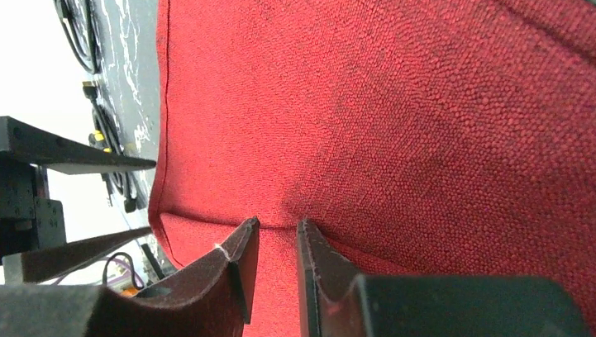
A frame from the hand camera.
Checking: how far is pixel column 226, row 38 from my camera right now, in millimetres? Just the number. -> 160
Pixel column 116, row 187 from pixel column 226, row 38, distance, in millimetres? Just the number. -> 492
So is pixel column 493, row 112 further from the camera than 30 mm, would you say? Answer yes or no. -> Yes.
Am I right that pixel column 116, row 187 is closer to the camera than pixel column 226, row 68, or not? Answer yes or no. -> No.
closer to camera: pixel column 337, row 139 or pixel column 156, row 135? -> pixel column 337, row 139
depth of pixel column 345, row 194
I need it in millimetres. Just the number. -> 125
